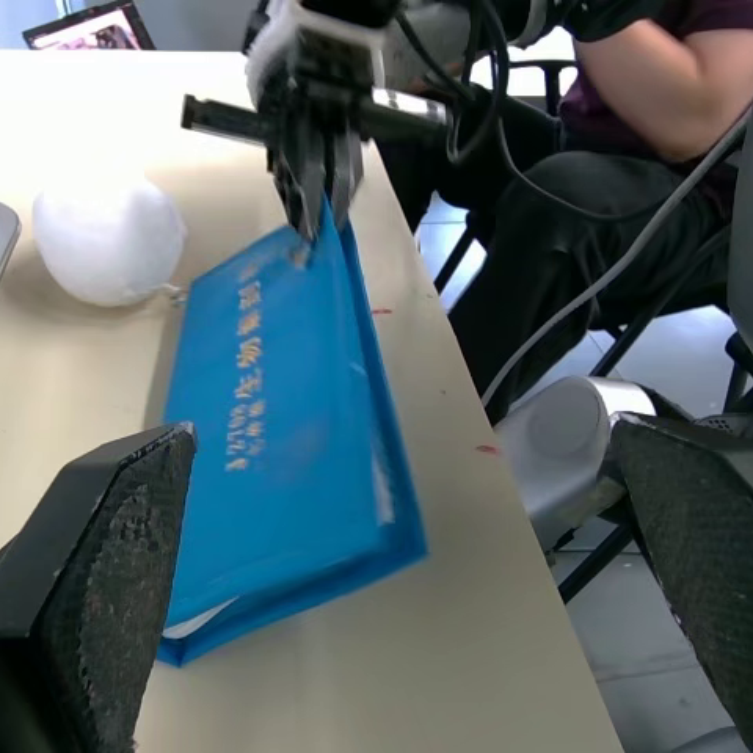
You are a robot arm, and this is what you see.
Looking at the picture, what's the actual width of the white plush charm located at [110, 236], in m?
0.065 m.

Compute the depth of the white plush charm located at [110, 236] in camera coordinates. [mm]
275 mm.

